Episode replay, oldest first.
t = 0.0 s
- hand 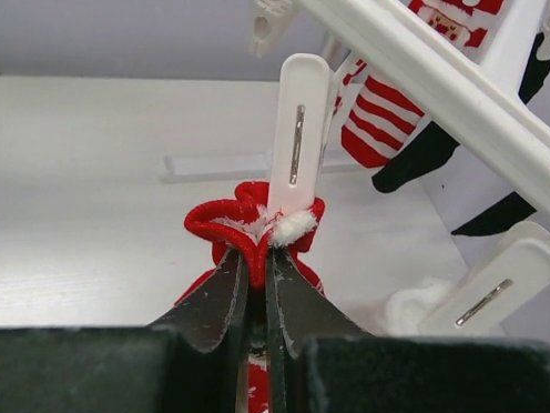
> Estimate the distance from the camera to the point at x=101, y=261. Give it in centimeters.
51.9
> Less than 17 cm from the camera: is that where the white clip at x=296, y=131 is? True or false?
true
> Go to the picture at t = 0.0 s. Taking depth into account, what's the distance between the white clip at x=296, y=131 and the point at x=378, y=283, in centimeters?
50.7
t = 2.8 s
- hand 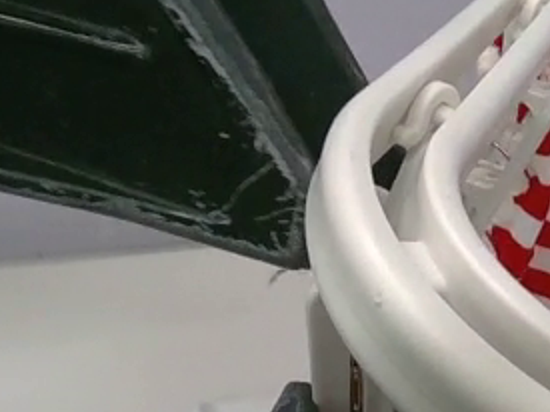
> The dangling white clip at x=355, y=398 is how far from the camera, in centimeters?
12.1
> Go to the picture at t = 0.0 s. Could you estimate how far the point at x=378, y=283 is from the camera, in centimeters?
59.9
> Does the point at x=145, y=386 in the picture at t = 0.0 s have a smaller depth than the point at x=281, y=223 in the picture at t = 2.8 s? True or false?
true
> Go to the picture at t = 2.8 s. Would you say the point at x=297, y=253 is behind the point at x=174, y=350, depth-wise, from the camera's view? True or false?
false
